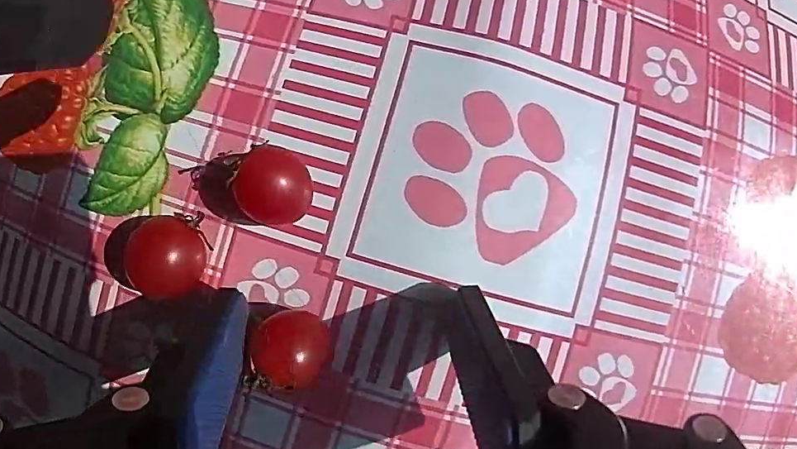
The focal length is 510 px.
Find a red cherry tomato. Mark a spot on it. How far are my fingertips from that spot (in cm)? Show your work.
Where the fingertips would meet: at (350, 312), depth ≈ 12.9 cm
Red cherry tomato: at (268, 184), depth ≈ 12.4 cm
Forward = object depth - fingertip depth = 12.4 - 12.9 = -0.5 cm
Right of the fingertips ≈ -2.0 cm
Down from the fingertips ≈ -3.3 cm
Total distance = √(forward² + right² + down²) = √((-0.5)² + (-2.0)² + (-3.3)²) = 3.9 cm
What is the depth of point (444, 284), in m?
0.13
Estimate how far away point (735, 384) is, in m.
0.12
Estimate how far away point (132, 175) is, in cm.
14.3
